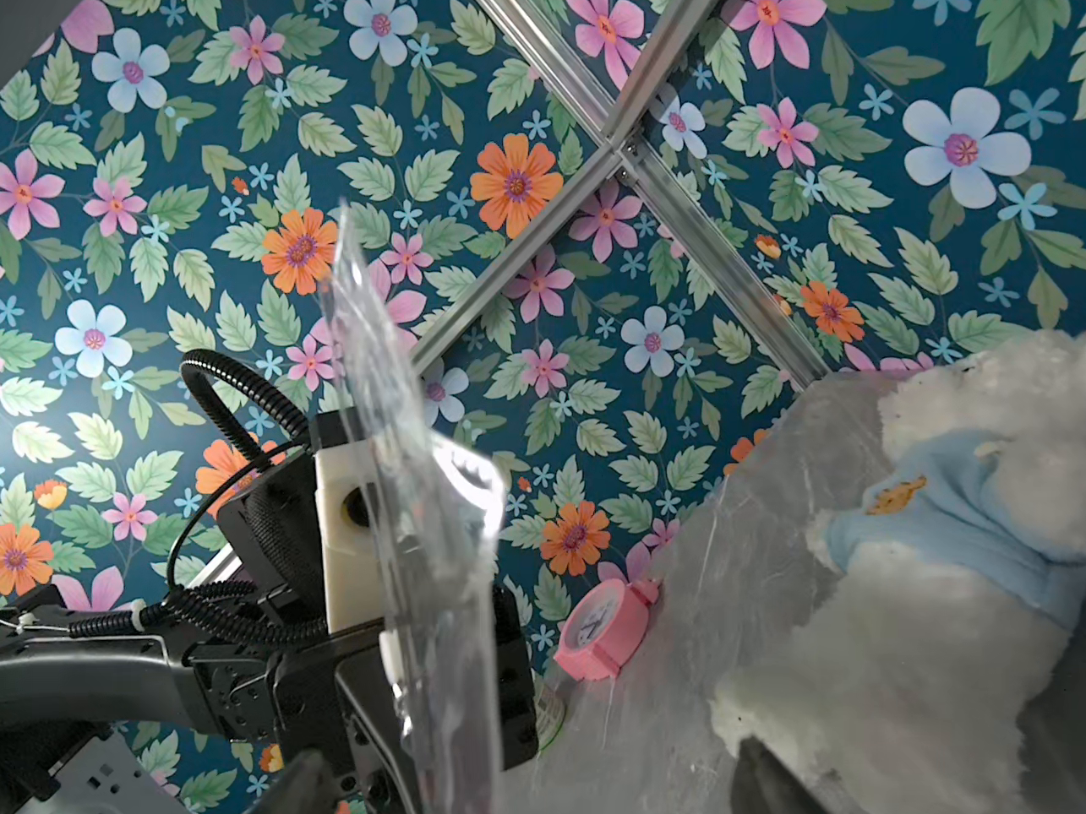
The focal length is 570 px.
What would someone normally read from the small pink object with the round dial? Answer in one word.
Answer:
Time
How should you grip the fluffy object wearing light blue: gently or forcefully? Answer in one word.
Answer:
Gently
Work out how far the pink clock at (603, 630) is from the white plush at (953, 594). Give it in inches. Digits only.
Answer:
14.8
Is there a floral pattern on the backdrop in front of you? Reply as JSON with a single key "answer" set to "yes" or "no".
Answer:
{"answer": "yes"}
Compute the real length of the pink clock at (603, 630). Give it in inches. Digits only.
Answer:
5.2
